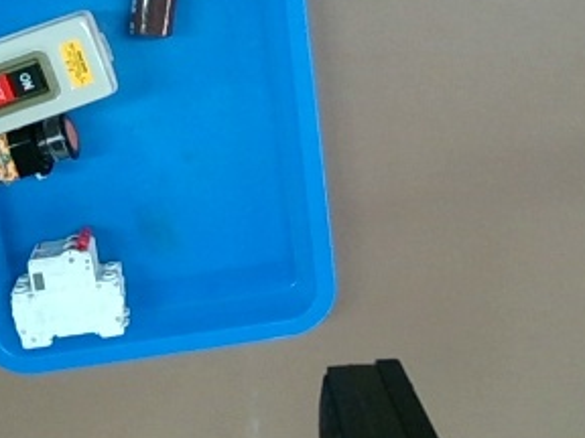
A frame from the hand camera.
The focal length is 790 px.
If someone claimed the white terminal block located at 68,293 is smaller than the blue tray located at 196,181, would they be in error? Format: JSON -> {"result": "no"}
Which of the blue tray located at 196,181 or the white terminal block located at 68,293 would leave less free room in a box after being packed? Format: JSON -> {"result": "the blue tray"}
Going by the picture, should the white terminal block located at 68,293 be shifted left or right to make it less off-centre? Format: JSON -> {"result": "right"}
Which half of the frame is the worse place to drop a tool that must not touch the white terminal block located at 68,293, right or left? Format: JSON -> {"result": "left"}
